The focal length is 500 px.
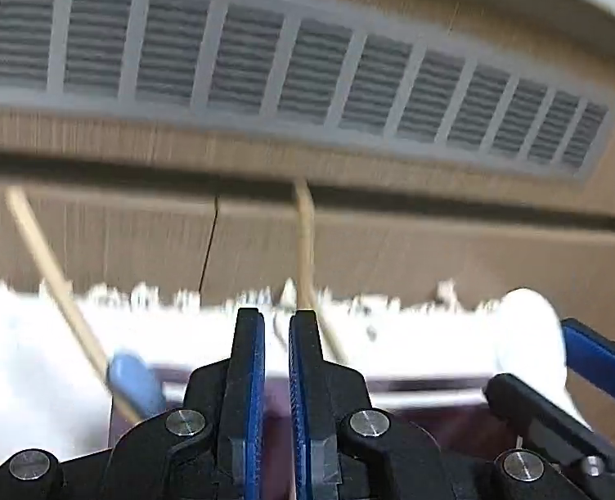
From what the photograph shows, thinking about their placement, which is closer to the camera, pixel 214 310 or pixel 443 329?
pixel 214 310

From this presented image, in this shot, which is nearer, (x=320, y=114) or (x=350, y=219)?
(x=320, y=114)

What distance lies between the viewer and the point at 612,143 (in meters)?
0.352

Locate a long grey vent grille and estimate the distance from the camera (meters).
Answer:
(188, 44), 0.224 meters

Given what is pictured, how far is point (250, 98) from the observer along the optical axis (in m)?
0.252

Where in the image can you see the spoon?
(529, 318)

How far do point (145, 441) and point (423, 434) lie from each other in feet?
0.155

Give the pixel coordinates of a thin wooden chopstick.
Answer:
(303, 241)

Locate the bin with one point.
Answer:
(181,388)

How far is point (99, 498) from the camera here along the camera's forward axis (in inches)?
2.50

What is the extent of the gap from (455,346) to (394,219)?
0.125 metres

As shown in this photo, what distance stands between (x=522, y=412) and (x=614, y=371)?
0.045 m

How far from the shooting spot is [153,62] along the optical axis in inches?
8.89

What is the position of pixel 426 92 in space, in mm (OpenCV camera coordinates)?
(70, -90, 278)

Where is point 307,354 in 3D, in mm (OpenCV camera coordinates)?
(0, 22, 105)

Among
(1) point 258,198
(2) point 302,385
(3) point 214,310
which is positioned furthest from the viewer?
(3) point 214,310

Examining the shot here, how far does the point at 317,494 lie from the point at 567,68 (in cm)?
32.0

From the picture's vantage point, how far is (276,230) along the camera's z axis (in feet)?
1.051

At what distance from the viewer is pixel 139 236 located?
29.6 centimetres

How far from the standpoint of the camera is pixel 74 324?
155mm

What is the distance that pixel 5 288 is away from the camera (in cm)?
29.0
